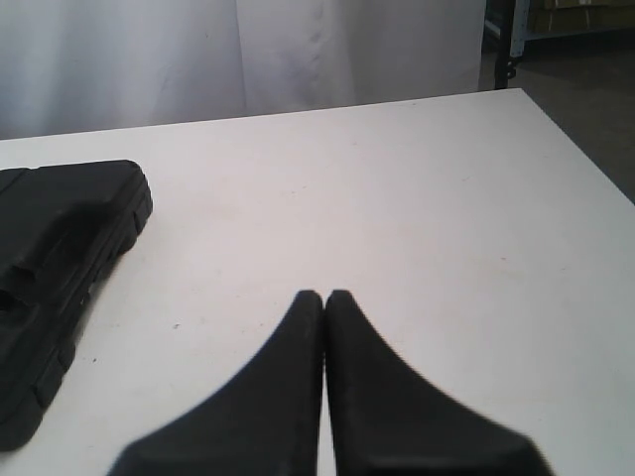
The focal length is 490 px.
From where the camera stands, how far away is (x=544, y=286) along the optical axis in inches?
14.32

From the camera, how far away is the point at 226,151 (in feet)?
1.956

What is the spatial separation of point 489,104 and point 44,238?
20.74 inches

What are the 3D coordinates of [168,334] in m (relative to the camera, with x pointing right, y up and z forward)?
(-0.109, -0.086, 0.360)

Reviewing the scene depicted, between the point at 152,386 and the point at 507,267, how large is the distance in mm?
274

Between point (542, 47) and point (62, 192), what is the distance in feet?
9.274

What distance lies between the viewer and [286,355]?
0.084 metres

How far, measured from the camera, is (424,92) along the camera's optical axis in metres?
0.879

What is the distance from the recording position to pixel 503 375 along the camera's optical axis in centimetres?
30.6

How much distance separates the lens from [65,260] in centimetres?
40.5

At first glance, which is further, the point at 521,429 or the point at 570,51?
the point at 570,51

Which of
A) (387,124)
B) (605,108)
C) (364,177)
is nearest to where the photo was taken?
(364,177)

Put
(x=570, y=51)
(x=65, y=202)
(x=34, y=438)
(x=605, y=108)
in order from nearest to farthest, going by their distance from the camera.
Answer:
(x=34, y=438)
(x=65, y=202)
(x=605, y=108)
(x=570, y=51)

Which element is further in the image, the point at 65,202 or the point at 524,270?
the point at 65,202

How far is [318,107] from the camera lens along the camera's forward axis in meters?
0.815

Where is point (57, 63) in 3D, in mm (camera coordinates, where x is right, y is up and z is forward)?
(-419, 249, 799)

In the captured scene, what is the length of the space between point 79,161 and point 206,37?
0.292m

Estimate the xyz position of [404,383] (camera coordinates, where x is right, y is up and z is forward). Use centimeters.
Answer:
(1.3, -2.5, 7.5)

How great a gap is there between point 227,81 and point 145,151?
242 mm

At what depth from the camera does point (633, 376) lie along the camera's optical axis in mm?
297

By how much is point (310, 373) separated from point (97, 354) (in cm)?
32.1

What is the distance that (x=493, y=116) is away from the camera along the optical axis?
0.603 metres
